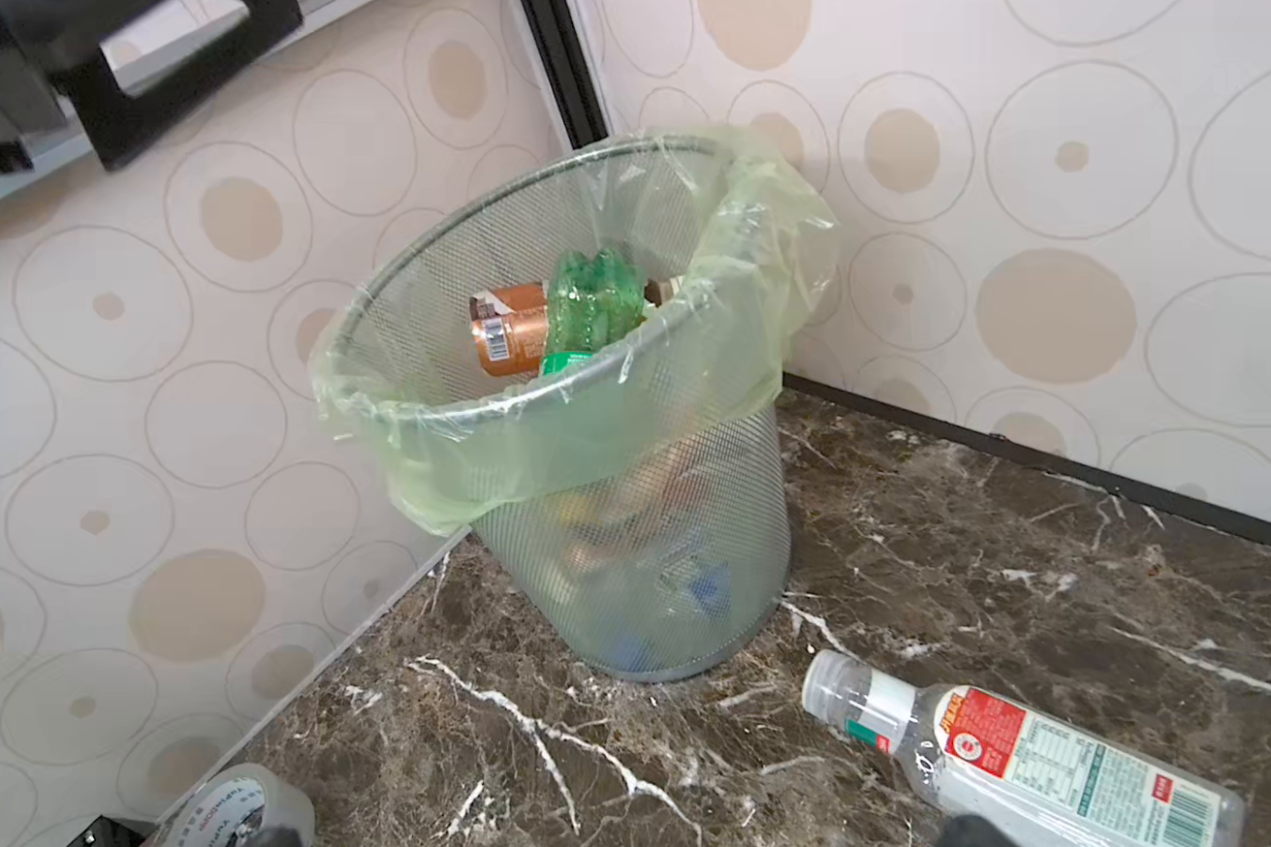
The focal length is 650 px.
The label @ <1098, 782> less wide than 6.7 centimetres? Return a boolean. True
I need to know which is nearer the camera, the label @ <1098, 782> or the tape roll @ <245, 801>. The label
